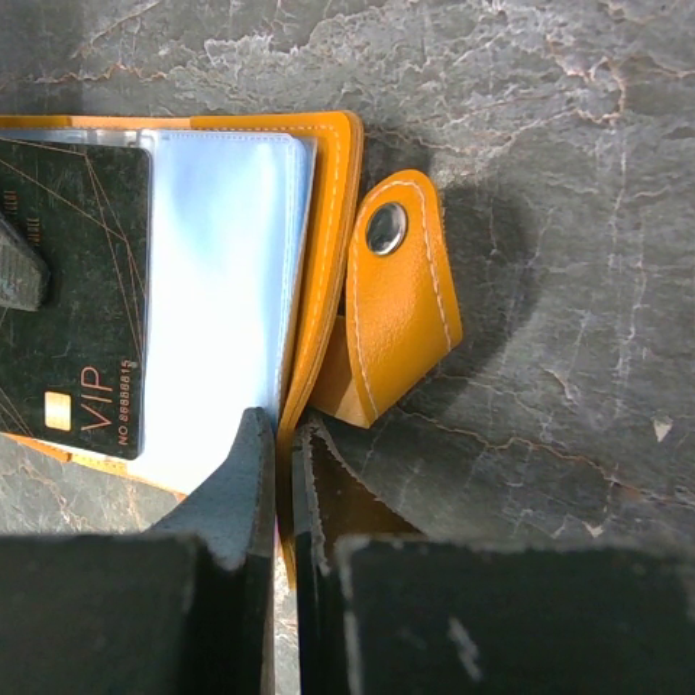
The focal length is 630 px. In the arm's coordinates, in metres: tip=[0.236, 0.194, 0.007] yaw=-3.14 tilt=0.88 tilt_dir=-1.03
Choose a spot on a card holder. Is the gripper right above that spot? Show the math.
Card holder: pixel (339, 188)
Where the gripper would land: (301, 414)
Error right in the picture: about 0.018 m
Error up in the picture: about 0.052 m
Picture right, in the arm's axes = (cos(yaw), sin(yaw)) = (cos(-3.14), sin(-3.14)) = (-1.000, -0.002)
Picture up, in the arm's axes = (-sin(yaw), cos(yaw)) = (0.002, -1.000)
Move = error right * picture right + error up * picture up = 0.018 * (-1.000, -0.002) + 0.052 * (0.002, -1.000) = (-0.018, -0.052) m
New position = tip + move = (0.236, 0.194) + (-0.018, -0.052) = (0.218, 0.142) m
Length of the move = sqrt((-0.018)^2 + (-0.052)^2) = 0.055 m
Lined up (within 0.02 m)? 0.055 >= 0.02, so no
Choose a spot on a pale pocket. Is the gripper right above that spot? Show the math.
Pale pocket: pixel (228, 275)
Where the gripper would land: (301, 414)
Error right in the picture: about -0.010 m
Error up in the picture: about 0.034 m
Picture right, in the arm's axes = (cos(yaw), sin(yaw)) = (cos(-3.14), sin(-3.14)) = (-1.000, -0.002)
Picture up, in the arm's axes = (-sin(yaw), cos(yaw)) = (0.002, -1.000)
Move = error right * picture right + error up * picture up = -0.010 * (-1.000, -0.002) + 0.034 * (0.002, -1.000) = (0.010, -0.034) m
New position = tip + move = (0.236, 0.194) + (0.010, -0.034) = (0.246, 0.160) m
Length of the move = sqrt(0.010^2 + (-0.034)^2) = 0.035 m
Lined up (within 0.02 m)? 0.035 >= 0.02, so no
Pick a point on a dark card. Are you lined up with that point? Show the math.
Dark card: pixel (64, 275)
Where the gripper would land: (301, 414)
Error right in the picture: about -0.066 m
Error up in the picture: about 0.033 m
Picture right, in the arm's axes = (cos(yaw), sin(yaw)) = (cos(-3.14), sin(-3.14)) = (-1.000, -0.002)
Picture up, in the arm's axes = (-sin(yaw), cos(yaw)) = (0.002, -1.000)
Move = error right * picture right + error up * picture up = -0.066 * (-1.000, -0.002) + 0.033 * (0.002, -1.000) = (0.066, -0.033) m
New position = tip + move = (0.236, 0.194) + (0.066, -0.033) = (0.302, 0.161) m
Length of the move = sqrt(0.066^2 + (-0.033)^2) = 0.074 m
Lined up (within 0.02 m)? 0.074 >= 0.02, so no
